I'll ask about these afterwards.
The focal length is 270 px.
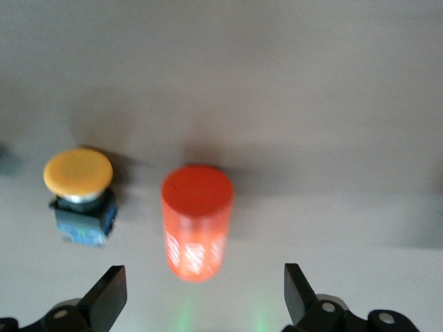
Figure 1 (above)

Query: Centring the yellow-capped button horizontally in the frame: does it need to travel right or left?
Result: Right.
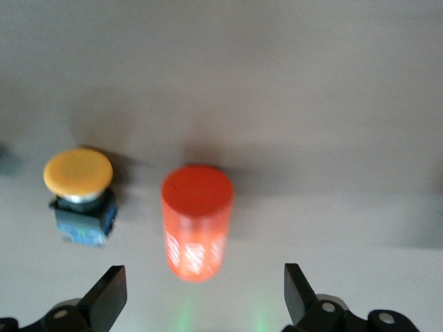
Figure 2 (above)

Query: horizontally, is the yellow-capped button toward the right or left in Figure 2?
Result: Left.
